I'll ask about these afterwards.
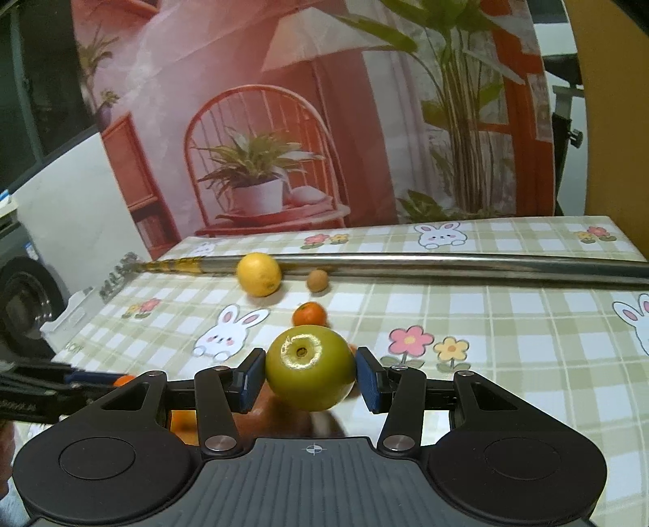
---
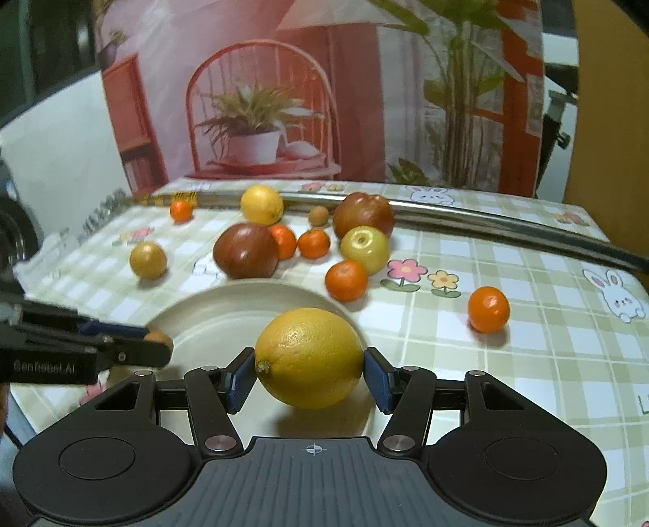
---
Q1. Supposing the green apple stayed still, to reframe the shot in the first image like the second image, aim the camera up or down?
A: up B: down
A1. B: down

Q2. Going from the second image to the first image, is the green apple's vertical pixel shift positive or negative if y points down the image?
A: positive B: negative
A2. A: positive

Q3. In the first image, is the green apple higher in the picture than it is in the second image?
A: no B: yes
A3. A: no

